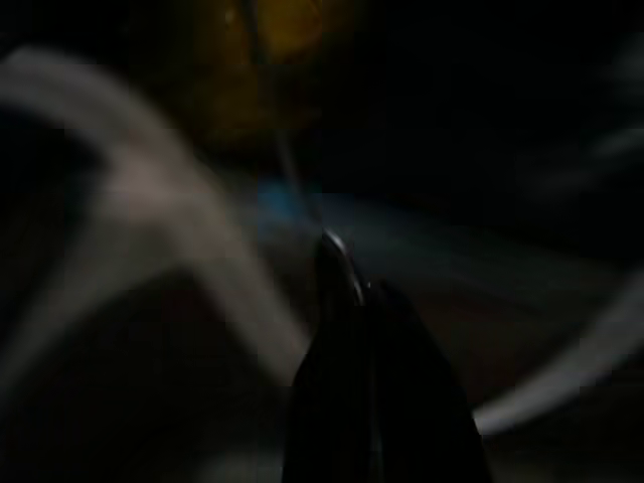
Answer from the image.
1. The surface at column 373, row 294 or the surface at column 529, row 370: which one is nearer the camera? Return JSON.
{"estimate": "surface at column 373, row 294"}
